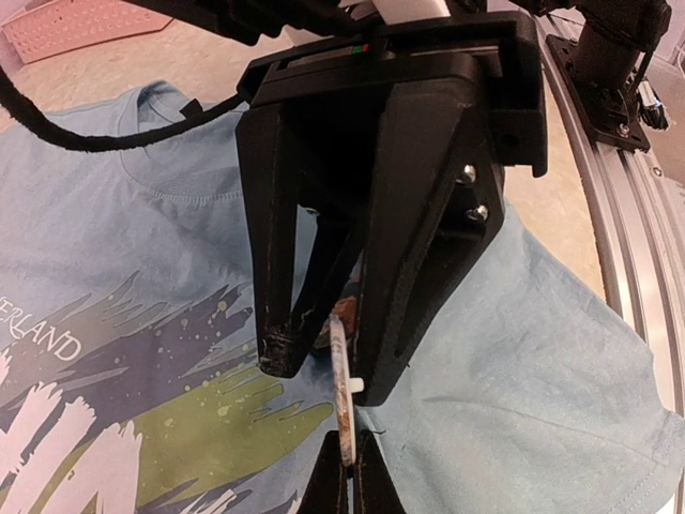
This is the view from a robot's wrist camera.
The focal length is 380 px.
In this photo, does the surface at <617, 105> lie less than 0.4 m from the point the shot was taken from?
Yes
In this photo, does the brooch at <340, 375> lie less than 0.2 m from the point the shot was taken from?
Yes
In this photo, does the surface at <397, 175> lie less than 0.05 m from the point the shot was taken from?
No
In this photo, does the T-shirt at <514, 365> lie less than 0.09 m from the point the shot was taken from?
No
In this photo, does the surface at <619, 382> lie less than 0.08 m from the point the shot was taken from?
No
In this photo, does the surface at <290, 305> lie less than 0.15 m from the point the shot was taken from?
Yes
